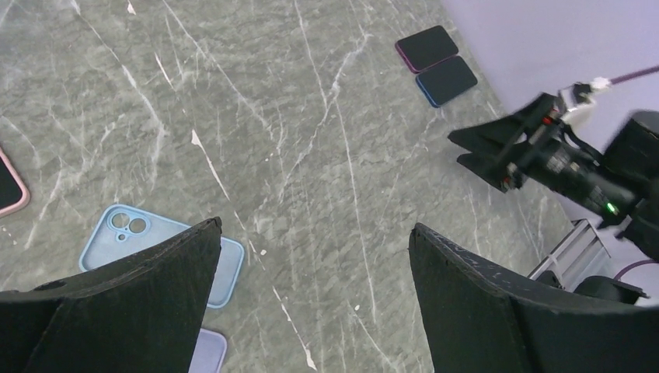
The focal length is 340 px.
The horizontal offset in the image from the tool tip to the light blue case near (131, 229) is 20.6 cm left.
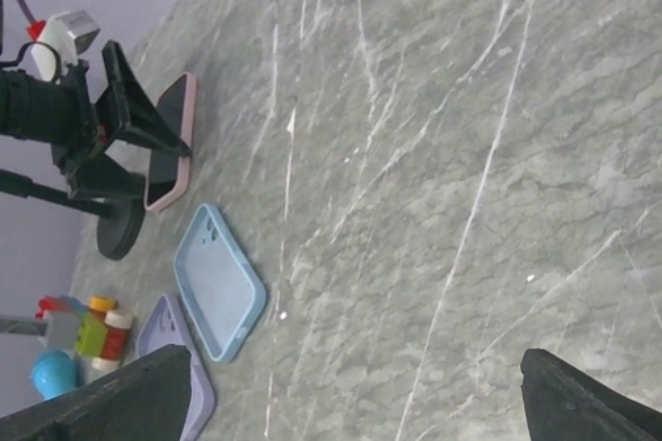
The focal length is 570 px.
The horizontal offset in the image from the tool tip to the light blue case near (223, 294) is 12.4 cm left.
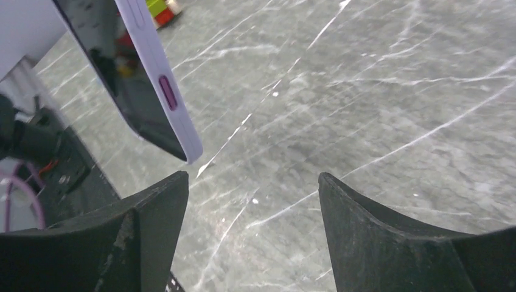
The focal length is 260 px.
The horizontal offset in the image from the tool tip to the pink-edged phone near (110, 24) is 6.5 cm left.
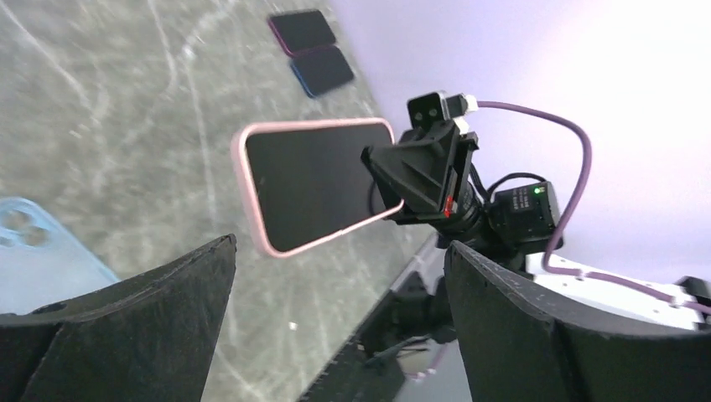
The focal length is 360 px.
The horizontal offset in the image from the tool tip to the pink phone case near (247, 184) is 5.0 cm left.
